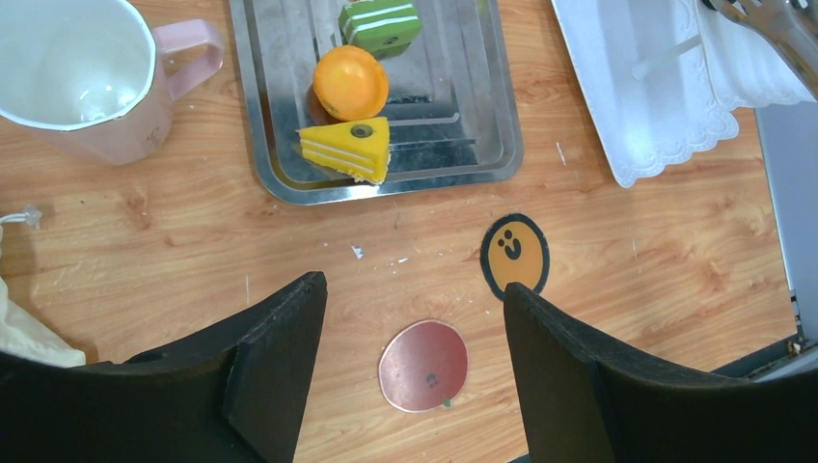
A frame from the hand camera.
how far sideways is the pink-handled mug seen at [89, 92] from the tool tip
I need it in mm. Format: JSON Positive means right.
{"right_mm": -230}
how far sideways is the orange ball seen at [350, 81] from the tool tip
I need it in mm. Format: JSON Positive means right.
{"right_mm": -57}
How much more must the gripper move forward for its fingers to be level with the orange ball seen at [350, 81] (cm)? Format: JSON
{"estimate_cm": 23.0}
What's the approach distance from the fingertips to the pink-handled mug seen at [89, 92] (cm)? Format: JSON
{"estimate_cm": 17.4}
